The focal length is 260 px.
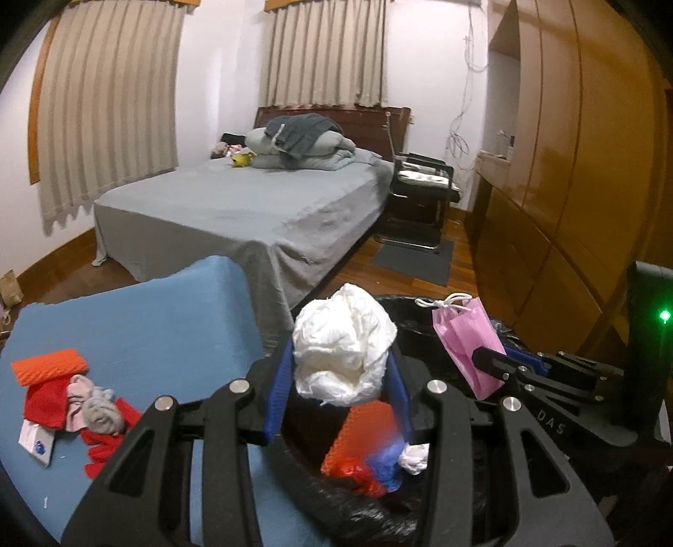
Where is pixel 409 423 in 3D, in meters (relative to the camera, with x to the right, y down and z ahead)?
(0.021, 0.043, 0.065)

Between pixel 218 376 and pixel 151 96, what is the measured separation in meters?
2.824

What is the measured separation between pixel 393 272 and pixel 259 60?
306.1 centimetres

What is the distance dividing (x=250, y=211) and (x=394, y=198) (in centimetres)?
155.8

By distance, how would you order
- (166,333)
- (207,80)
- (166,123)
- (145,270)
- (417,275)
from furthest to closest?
(207,80) > (166,123) > (417,275) > (145,270) > (166,333)

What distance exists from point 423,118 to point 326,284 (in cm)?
196.4

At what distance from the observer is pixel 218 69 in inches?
85.82

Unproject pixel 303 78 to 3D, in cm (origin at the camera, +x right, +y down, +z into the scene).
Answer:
(-38.1, -214.5, 218.8)

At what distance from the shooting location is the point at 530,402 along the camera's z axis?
96 millimetres

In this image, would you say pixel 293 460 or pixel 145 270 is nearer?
pixel 293 460

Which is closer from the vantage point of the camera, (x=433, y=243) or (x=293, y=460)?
(x=293, y=460)

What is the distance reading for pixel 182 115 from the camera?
207.0 centimetres

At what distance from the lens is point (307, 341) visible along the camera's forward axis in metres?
0.099

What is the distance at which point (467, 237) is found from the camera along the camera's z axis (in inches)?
83.58

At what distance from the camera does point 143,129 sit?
65.12 inches

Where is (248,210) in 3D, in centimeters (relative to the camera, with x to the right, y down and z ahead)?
(-31.9, -23.2, 85.2)

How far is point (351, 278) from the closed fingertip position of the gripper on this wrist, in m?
1.277

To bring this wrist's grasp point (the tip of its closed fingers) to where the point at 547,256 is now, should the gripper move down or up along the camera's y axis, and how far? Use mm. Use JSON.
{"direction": "up", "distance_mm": 94}

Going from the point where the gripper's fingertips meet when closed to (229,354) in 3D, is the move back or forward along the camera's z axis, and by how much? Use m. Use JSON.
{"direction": "forward", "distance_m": 0.160}

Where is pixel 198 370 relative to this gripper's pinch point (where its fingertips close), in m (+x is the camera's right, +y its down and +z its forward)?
(-0.166, 0.078, 0.129)

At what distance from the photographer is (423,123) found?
210.9 centimetres

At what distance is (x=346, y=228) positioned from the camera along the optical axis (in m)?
1.326

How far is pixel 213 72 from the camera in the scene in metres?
2.145

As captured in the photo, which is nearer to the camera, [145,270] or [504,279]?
[504,279]

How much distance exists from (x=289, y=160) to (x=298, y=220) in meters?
0.983

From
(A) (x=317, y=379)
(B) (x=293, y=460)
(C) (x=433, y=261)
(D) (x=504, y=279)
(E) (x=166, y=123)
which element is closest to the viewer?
(A) (x=317, y=379)

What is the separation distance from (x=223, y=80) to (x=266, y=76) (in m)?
0.638
